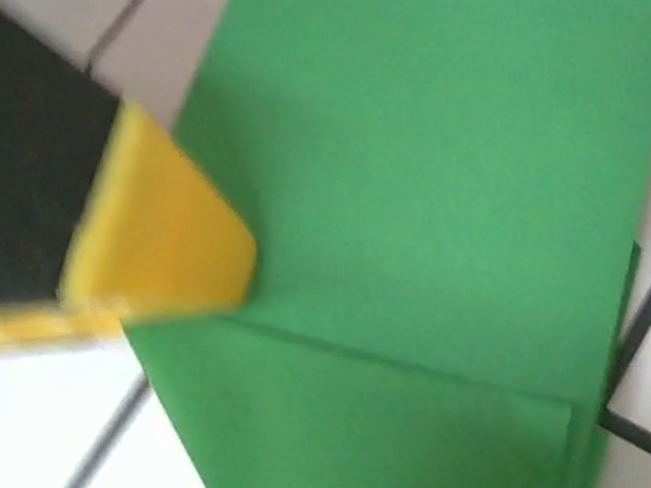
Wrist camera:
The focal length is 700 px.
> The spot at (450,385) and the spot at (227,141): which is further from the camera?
the spot at (227,141)
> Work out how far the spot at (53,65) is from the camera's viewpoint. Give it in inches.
4.6 inches
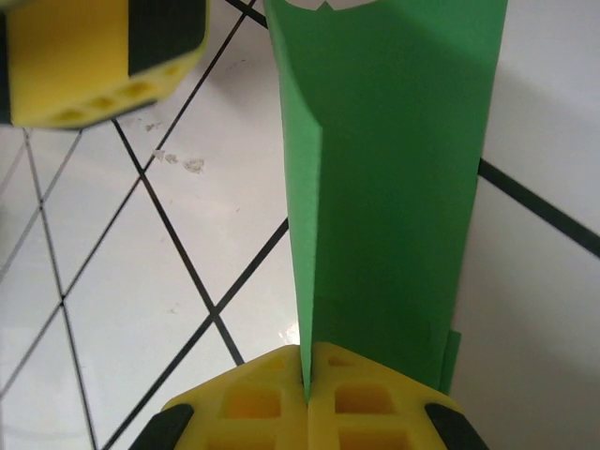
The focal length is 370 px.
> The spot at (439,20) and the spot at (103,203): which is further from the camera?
the spot at (103,203)
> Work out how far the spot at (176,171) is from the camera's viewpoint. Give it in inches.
7.2 inches
